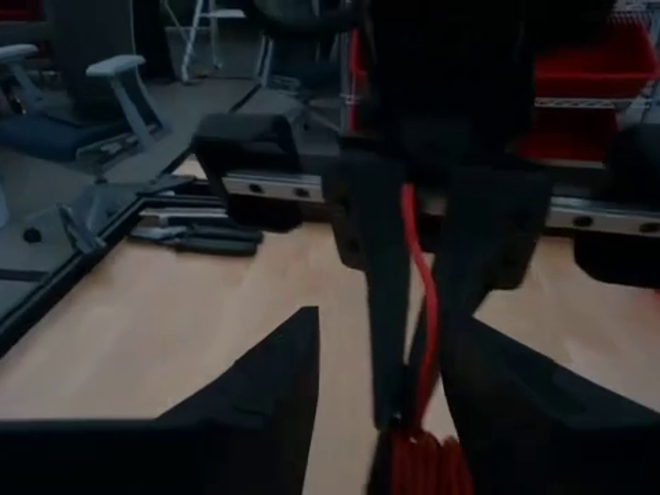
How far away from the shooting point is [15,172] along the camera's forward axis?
8.772ft

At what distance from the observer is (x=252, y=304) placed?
0.430 m

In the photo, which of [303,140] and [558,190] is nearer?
[558,190]

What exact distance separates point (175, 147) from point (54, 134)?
127.3 centimetres

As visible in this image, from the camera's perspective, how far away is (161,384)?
351 millimetres

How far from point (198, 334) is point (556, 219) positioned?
0.326 meters

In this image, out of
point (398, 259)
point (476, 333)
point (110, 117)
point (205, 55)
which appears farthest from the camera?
point (205, 55)

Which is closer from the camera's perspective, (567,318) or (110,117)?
(567,318)

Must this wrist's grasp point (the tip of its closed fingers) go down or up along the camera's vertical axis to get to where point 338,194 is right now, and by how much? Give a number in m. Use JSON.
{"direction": "up", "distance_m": 0.038}

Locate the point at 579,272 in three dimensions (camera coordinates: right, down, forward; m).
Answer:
(0.264, 0.027, 0.461)

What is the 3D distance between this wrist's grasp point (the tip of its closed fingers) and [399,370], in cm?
1.9

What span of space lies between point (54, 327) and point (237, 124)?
0.345 metres

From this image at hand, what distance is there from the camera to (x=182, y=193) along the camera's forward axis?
60.5 centimetres

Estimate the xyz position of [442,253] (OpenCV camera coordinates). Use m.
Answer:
(0.034, 0.002, 0.134)

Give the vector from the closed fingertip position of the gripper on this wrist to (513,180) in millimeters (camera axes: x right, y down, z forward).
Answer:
(43, -40, 25)

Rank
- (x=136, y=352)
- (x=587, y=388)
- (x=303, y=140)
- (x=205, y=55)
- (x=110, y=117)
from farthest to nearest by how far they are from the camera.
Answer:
(x=205, y=55)
(x=303, y=140)
(x=110, y=117)
(x=136, y=352)
(x=587, y=388)

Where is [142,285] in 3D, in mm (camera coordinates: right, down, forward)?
(-193, 39, 460)

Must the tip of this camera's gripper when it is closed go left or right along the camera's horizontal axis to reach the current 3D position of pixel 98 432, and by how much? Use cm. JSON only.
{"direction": "left", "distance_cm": 3.1}

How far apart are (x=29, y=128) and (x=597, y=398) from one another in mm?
2166

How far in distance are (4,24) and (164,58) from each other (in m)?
1.440

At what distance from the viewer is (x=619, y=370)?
1.145ft

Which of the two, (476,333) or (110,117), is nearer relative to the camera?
(476,333)

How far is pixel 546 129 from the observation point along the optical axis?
72.44 inches

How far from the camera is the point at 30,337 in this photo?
0.399 m

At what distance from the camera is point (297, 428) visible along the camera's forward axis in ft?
0.248

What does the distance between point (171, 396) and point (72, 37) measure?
2.018 m

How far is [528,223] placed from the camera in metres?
0.137
